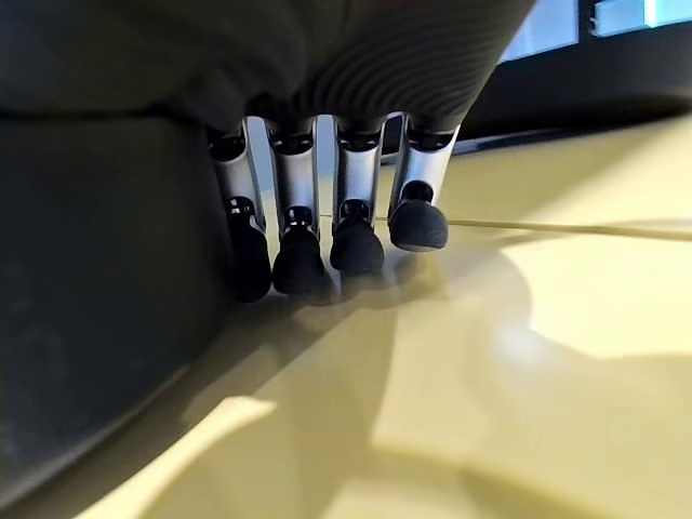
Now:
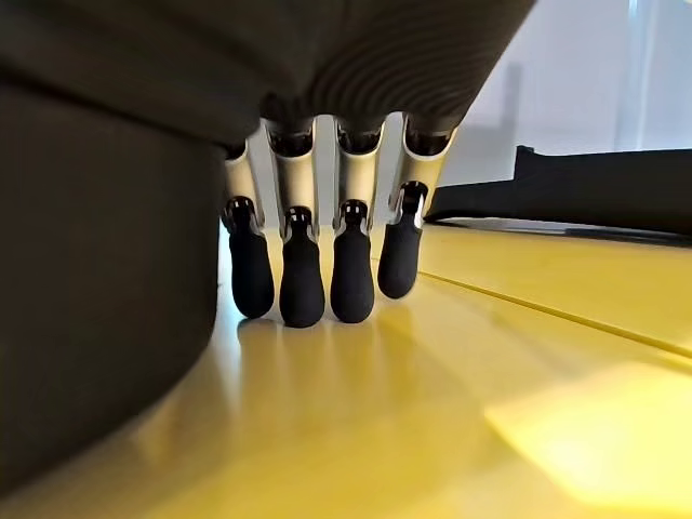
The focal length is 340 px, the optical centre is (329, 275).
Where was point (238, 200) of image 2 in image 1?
on the gripper
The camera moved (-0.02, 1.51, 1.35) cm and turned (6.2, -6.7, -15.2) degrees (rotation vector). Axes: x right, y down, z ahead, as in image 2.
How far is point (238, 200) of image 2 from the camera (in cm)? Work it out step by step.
In image 1: it moves with the camera, so can't triangulate
Depth by eye: about 11.2 cm
